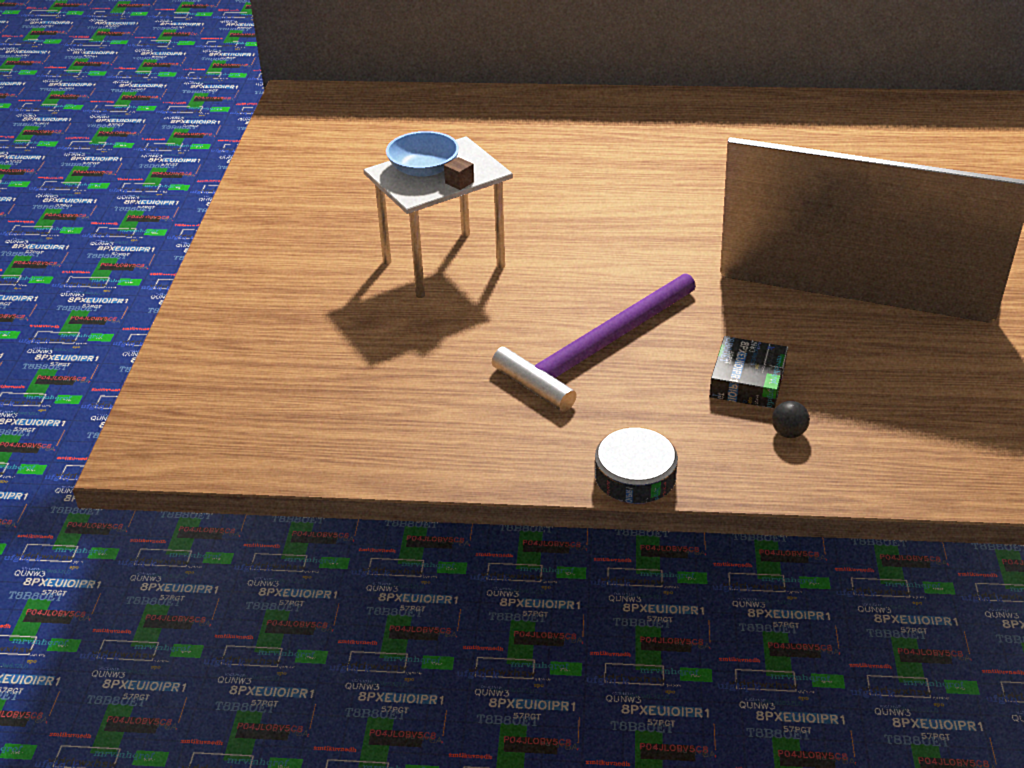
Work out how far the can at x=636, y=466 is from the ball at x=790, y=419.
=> 18 cm.
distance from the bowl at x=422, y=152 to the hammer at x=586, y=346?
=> 33 cm.
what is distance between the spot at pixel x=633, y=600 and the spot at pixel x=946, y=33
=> 98 cm.
